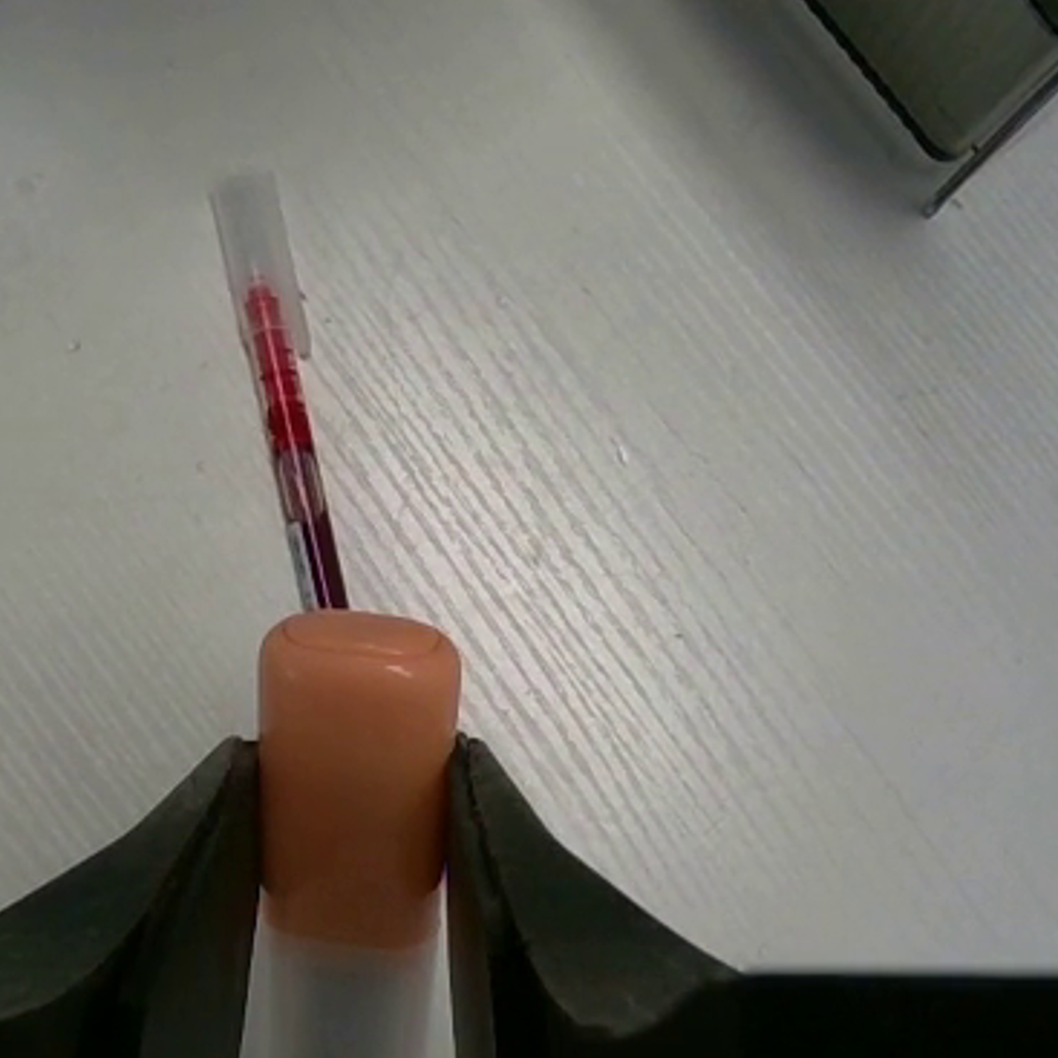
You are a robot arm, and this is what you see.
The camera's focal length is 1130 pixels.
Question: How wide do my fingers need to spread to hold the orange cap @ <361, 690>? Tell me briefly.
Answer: Somewhere near 2.2 centimeters.

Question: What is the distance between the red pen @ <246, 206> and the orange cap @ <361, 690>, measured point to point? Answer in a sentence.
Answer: My estimate is 17.7 centimeters.

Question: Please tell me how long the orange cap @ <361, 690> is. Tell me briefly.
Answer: Estimated 4.1 centimeters.

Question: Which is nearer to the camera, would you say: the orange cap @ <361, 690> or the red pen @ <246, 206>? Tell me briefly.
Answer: The orange cap, by the look of it.

